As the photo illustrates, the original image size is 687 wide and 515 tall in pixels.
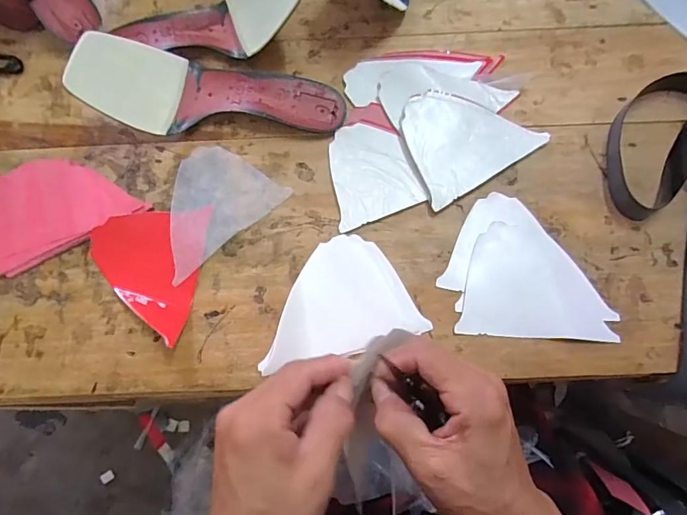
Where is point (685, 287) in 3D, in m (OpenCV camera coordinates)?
(0.301, 0.026, 0.393)

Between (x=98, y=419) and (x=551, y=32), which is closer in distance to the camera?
(x=551, y=32)

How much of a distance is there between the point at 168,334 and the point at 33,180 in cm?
21.0

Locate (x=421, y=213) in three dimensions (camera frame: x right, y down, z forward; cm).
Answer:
(7.2, -4.1, 41.5)

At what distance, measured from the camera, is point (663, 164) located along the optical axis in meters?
0.431

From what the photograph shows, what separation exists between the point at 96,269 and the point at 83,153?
4.96 inches

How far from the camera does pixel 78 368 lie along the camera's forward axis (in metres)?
0.373

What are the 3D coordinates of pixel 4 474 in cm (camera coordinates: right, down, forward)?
(-73.1, 46.9, 96.0)

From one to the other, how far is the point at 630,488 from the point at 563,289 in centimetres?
31.6

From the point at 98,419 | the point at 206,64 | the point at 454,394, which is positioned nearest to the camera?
the point at 454,394

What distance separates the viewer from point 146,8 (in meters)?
0.506

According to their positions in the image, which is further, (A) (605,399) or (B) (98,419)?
(B) (98,419)

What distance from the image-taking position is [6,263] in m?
0.399

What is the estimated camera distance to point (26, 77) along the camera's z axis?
0.477m

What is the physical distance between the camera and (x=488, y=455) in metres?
0.230

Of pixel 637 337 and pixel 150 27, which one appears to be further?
pixel 150 27

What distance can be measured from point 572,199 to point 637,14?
0.836 feet

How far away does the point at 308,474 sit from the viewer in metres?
0.225

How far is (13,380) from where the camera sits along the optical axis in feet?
1.213

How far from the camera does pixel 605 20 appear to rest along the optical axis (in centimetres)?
49.0

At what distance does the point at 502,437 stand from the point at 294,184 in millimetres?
285

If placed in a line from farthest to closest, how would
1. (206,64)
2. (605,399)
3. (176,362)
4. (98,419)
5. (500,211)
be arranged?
(98,419)
(605,399)
(206,64)
(500,211)
(176,362)

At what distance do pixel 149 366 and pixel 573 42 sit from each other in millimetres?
531
